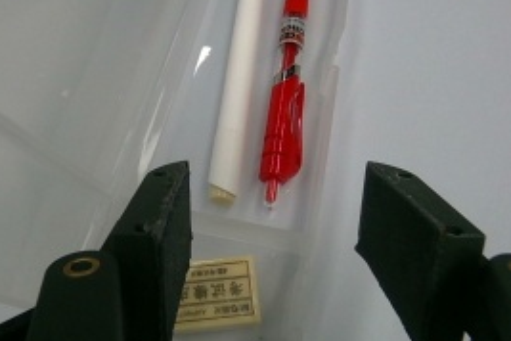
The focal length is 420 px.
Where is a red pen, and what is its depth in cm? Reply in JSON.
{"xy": [286, 100], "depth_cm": 17.7}
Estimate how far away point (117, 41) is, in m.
0.207
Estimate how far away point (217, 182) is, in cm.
15.9
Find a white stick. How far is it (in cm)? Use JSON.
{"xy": [238, 71], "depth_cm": 18.4}
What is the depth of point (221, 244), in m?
0.161
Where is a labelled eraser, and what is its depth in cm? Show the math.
Location: (217, 294)
Edges: (212, 259), (219, 328)
Span in the image = sqrt((219 - 212)^2 + (328 - 259)^2) = 69 px
Actual span: about 2.2 cm
Depth = focal length * actual span / span in the image = 420 * 2.2 / 69 = 13.4 cm
